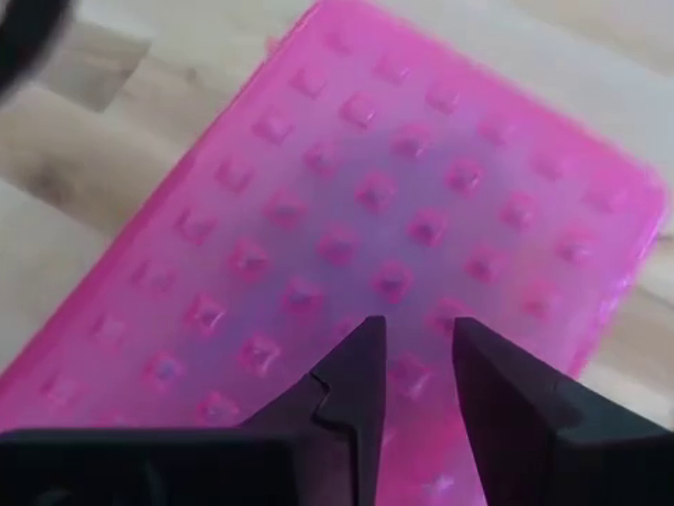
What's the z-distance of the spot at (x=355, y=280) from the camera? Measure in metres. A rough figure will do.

0.12 metres

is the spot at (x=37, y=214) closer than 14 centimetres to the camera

No

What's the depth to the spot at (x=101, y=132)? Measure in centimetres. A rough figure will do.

21 centimetres

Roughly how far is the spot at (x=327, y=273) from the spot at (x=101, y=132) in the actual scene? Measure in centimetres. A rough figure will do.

14 centimetres

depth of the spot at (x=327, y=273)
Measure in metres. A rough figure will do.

0.12 metres

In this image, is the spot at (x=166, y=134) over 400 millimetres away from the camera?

No

